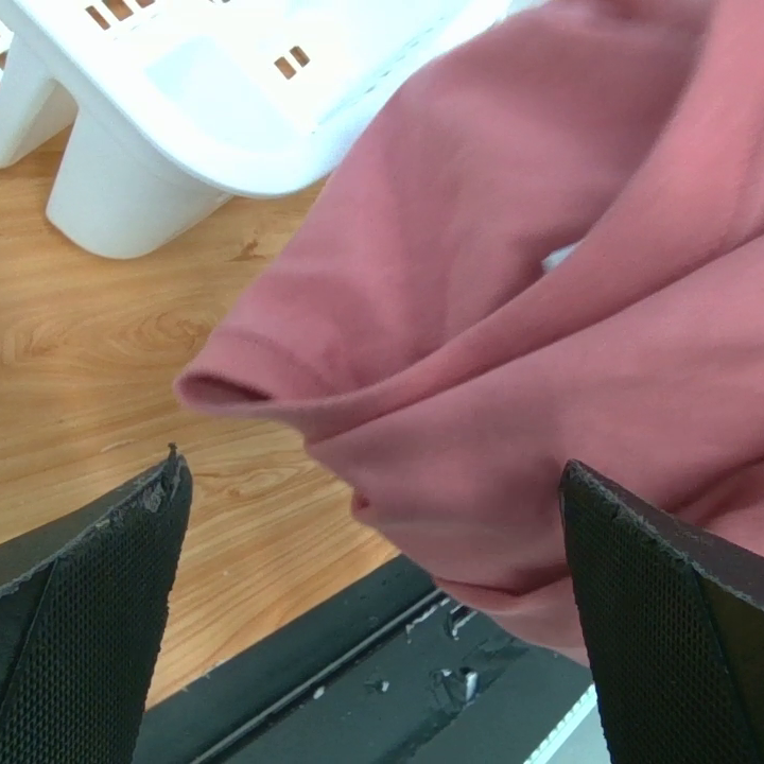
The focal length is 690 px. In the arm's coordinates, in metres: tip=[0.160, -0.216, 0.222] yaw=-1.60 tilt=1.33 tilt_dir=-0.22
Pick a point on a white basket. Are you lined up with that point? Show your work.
White basket: pixel (228, 91)
Spot straight below the gripper: (79, 574)
Error right in the image ≈ 0.003 m
Error up in the image ≈ 0.206 m
Image right, in the arm's axes = (cos(yaw), sin(yaw)) = (cos(-1.60), sin(-1.60)) = (-0.029, -1.000)
Image up, in the arm's axes = (-sin(yaw), cos(yaw)) = (1.000, -0.029)
Move = error right * image right + error up * image up = 0.003 * (-0.029, -1.000) + 0.206 * (1.000, -0.029) = (0.206, -0.009) m
Goal = tip + move = (0.160, -0.216) + (0.206, -0.009) = (0.366, -0.225) m
Length of the move = sqrt(0.206^2 + (-0.009)^2) = 0.206 m
Lined up (within 0.02 m)? 0.206 >= 0.02, so no
